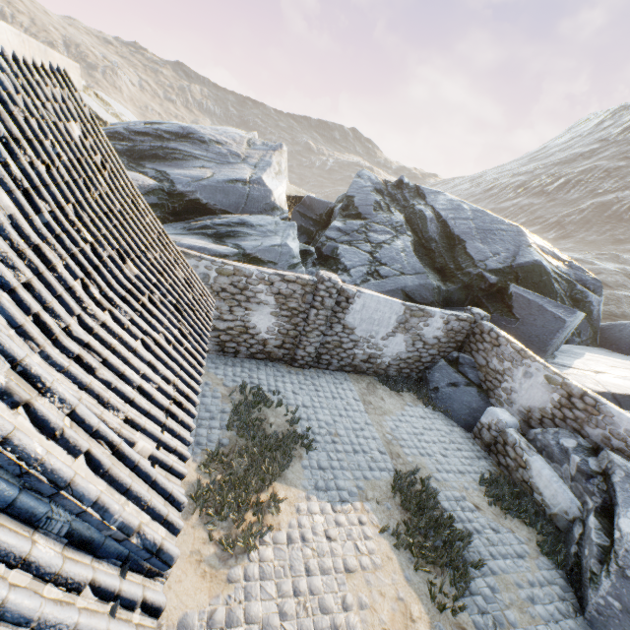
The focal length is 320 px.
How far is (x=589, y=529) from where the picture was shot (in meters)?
6.63

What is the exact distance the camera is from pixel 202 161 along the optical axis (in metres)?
18.0

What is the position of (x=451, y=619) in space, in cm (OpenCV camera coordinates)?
(223, 498, 514)

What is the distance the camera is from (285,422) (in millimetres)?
8016

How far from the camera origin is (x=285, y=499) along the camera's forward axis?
589cm

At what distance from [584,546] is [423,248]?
12.2 metres

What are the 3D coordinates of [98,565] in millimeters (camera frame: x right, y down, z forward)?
(-1255, 1455, 1830)

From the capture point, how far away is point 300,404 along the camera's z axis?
8852 millimetres

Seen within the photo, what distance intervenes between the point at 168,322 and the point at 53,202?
1.68 meters

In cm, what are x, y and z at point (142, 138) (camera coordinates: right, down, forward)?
(-1035, -1059, 1888)

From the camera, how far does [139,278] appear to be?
3.91 m

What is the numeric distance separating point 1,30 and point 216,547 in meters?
6.96

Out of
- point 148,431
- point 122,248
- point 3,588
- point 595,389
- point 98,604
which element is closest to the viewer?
point 3,588

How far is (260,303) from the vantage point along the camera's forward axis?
30.5 ft

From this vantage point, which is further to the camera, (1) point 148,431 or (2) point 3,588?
(1) point 148,431

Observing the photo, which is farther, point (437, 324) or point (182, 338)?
point (437, 324)

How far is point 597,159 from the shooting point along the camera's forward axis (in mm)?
74438

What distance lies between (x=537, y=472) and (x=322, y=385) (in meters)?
6.08

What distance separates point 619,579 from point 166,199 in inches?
748

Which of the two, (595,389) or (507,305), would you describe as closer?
(595,389)

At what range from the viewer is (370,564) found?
18.1 ft

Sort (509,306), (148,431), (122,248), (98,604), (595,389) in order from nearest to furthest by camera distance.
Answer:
(98,604) → (148,431) → (122,248) → (595,389) → (509,306)

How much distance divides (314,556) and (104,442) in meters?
4.87
